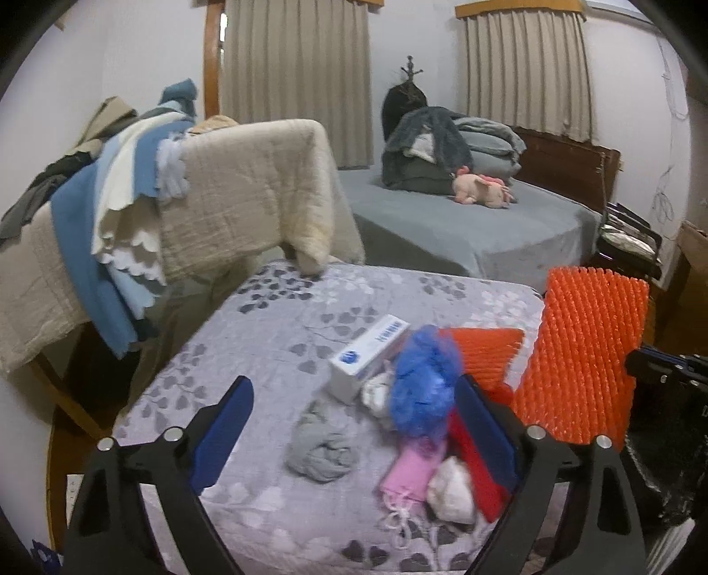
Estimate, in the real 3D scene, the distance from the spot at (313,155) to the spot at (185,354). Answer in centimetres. 42.1 cm
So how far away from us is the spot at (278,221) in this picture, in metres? 0.546 m
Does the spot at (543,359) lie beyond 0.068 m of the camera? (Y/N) Y
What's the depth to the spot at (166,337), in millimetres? 1089 mm
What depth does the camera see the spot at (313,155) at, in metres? 0.470 m
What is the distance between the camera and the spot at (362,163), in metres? 2.565 m
